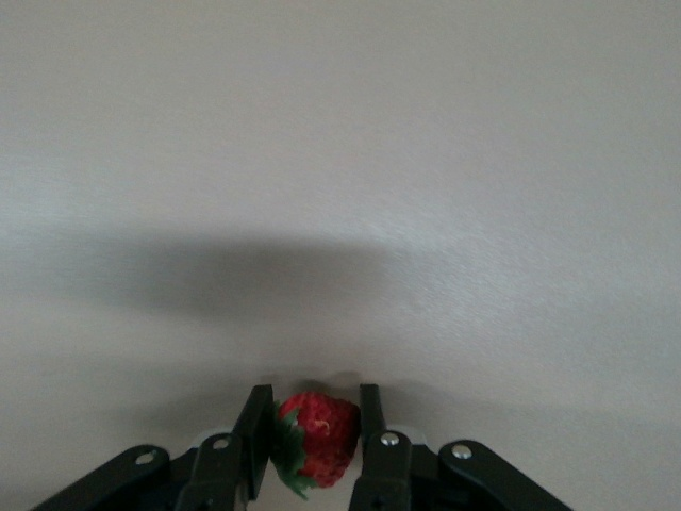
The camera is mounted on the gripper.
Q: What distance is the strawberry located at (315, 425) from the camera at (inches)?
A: around 5.1 inches
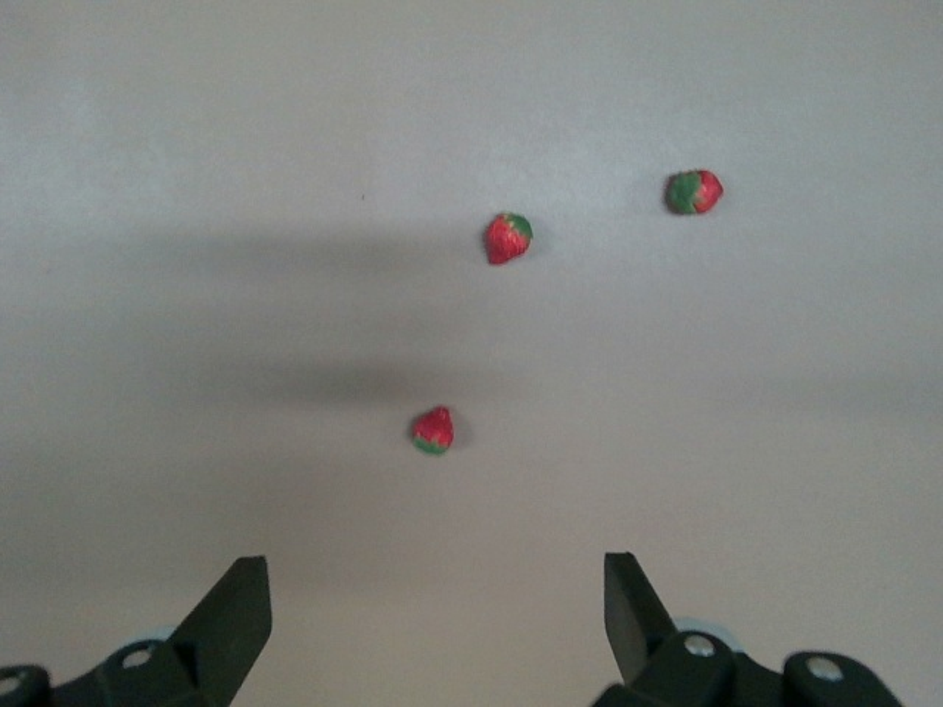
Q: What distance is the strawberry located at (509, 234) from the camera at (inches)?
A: around 15.4 inches
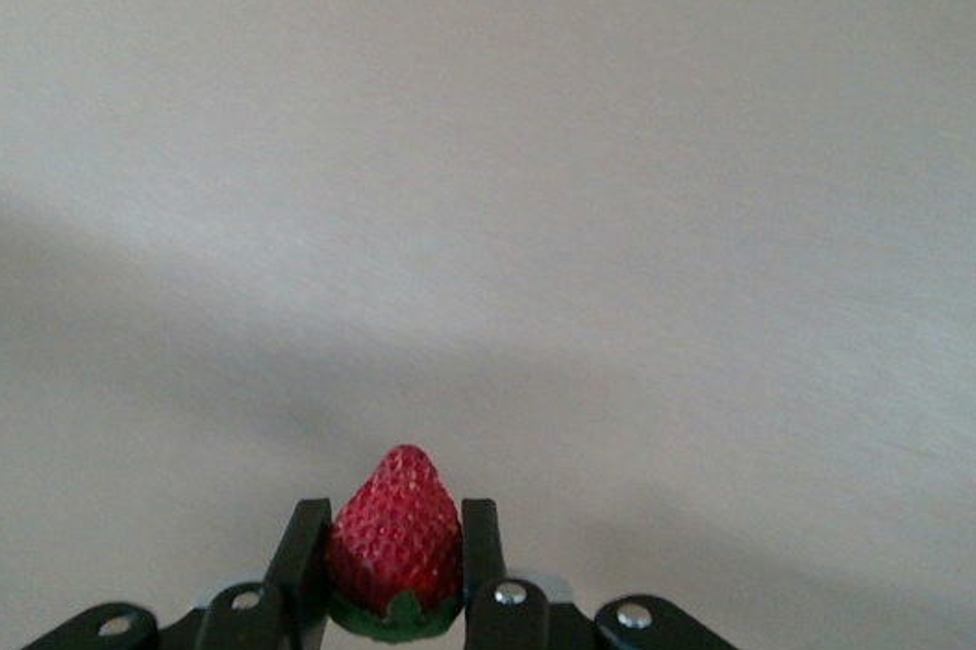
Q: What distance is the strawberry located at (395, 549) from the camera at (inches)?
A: around 5.3 inches
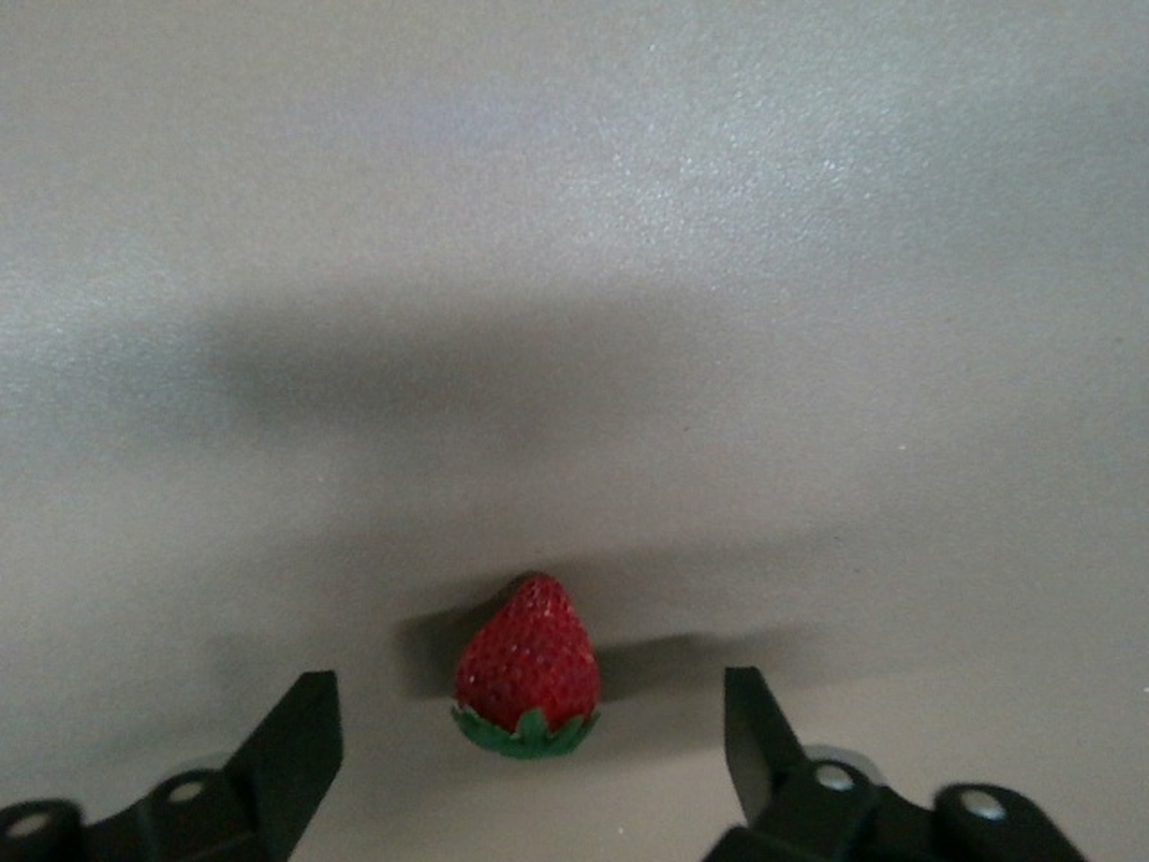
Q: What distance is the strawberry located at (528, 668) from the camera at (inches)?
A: around 5.4 inches
